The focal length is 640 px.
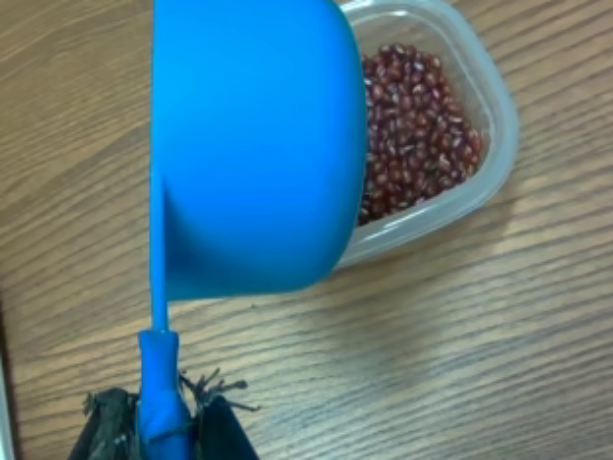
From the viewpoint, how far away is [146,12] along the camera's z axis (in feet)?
1.386

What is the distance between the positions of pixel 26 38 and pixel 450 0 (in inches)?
11.49

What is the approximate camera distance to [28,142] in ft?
1.349

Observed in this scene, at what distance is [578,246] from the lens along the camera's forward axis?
0.344 metres

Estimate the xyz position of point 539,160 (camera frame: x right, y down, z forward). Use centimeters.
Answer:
(11.8, -3.7, 35.7)

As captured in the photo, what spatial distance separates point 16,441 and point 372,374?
0.211m

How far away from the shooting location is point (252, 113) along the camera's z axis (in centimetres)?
10.0

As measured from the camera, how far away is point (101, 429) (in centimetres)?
7.5

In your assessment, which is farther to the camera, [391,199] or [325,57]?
[391,199]

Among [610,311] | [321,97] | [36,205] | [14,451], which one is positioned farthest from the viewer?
[36,205]

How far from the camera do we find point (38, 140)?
0.411 m

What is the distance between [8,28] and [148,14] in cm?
11.5

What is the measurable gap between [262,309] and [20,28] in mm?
280

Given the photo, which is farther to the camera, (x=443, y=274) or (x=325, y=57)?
(x=443, y=274)

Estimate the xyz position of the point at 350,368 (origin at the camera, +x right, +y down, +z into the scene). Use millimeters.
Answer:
(21, 71, 345)

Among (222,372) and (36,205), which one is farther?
(36,205)

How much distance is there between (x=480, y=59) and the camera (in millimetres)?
296

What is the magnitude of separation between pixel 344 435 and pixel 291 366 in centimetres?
4.3

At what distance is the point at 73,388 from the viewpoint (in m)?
0.364

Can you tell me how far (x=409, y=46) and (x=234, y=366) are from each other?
0.192 meters

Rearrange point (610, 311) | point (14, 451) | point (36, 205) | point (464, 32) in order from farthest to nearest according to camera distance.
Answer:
1. point (36, 205)
2. point (14, 451)
3. point (610, 311)
4. point (464, 32)

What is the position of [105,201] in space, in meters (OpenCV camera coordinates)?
(-0.128, -0.018, 0.391)

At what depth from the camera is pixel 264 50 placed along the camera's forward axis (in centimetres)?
10.4
